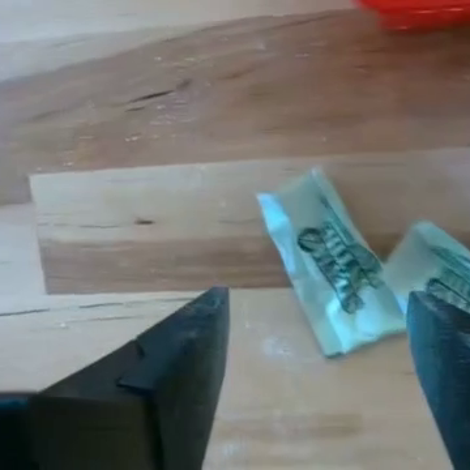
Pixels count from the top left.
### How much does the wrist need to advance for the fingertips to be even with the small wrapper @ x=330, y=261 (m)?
About 0.035 meters

